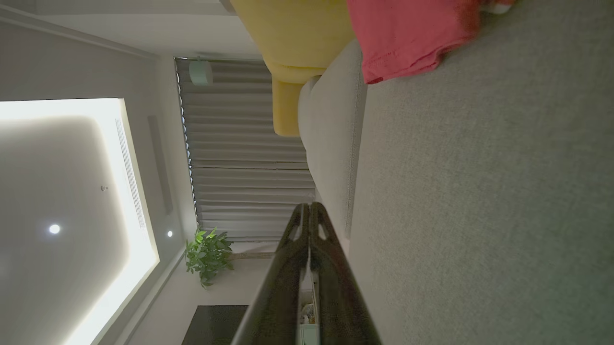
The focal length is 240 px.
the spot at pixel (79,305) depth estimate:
222.4 centimeters
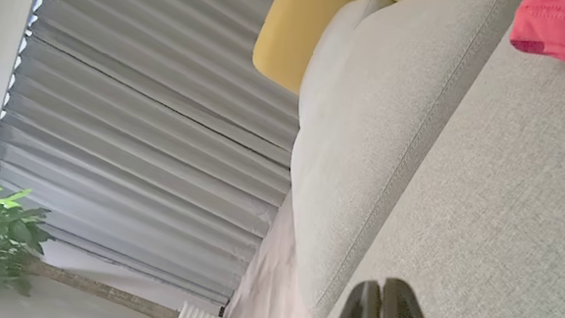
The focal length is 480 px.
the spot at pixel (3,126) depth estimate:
396.9 centimeters
